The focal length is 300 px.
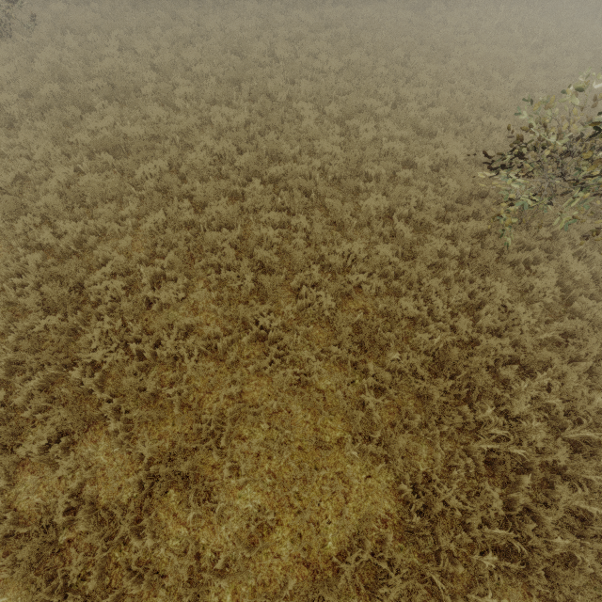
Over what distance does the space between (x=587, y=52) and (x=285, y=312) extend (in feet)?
67.7

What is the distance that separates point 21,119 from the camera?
920 cm

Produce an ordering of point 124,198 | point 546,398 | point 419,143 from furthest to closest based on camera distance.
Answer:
point 419,143 → point 124,198 → point 546,398

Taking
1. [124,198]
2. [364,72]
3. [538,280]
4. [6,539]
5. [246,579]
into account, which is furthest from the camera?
[364,72]

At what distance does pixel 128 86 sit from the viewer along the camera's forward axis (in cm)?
1002

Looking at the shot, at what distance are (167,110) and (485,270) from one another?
11.1 metres

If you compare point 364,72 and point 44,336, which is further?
point 364,72

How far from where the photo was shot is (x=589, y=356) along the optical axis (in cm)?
595

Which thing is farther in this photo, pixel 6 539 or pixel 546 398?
pixel 546 398

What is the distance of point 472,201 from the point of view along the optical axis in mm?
8102

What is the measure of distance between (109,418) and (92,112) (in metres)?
9.94

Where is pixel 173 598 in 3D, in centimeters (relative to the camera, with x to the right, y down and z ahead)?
(-169, 394, 398)

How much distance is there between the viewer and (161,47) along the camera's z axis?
11969 millimetres

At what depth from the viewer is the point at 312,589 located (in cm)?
388

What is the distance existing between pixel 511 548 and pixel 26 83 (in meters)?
16.5

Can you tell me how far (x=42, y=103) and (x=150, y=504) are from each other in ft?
40.0

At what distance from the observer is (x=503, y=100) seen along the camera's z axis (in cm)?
1127

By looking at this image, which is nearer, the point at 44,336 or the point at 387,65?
the point at 44,336

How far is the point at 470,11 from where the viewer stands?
55.8ft

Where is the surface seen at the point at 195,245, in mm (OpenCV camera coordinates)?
(-2499, -1322, 7109)

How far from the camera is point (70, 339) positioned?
5.70 m

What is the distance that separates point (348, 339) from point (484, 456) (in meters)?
3.03

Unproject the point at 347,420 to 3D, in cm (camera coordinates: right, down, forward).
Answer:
(82, 212, 533)
